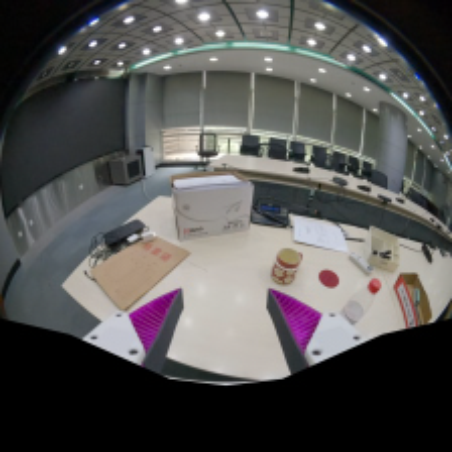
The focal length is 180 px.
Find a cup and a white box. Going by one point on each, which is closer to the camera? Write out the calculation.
Cup: at (287, 263), depth ≈ 50.0 cm
White box: at (210, 206), depth ≈ 67.8 cm
Comparison: 50.0 < 67.8
Answer: cup
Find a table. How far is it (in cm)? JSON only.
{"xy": [212, 283], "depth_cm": 53.9}
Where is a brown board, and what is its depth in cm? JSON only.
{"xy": [138, 269], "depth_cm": 55.2}
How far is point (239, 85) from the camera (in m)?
3.87
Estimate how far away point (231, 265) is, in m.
0.61
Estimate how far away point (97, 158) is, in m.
2.79
